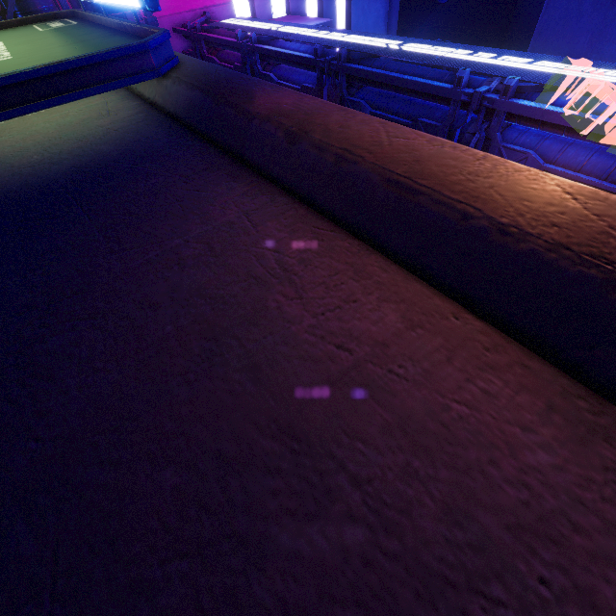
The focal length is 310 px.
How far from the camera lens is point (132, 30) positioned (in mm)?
5484

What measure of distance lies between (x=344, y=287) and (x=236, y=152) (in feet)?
7.69

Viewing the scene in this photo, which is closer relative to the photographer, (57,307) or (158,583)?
(158,583)

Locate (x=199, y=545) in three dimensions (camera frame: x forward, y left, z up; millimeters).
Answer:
(1252, 440, -964)

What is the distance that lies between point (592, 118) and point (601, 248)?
6.00 meters

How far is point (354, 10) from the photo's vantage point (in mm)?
21500

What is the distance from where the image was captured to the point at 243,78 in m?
4.10

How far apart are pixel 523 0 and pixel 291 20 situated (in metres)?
38.8

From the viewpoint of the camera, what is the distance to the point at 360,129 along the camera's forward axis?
2.74 m

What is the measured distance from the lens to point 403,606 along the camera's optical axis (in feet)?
3.57

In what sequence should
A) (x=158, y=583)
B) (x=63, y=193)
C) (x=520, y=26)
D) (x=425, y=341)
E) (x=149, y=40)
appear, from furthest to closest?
(x=520, y=26)
(x=149, y=40)
(x=63, y=193)
(x=425, y=341)
(x=158, y=583)

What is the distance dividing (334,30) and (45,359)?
13.3 m

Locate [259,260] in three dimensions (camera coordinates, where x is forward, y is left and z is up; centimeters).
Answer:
(233, 37, 36)

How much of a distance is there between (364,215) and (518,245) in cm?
104

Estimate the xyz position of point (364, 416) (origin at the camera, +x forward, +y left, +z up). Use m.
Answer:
(1.52, -0.28, -0.53)

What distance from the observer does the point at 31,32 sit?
7.05m

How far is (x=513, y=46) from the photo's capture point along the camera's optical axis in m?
39.7

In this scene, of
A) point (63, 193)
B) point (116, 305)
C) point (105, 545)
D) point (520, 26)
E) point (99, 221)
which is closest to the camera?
point (105, 545)

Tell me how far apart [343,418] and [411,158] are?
1.96 meters

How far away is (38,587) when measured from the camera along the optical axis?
1.21m

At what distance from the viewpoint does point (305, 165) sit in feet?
9.00

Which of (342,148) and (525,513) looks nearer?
(525,513)

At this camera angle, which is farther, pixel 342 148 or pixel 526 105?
pixel 526 105
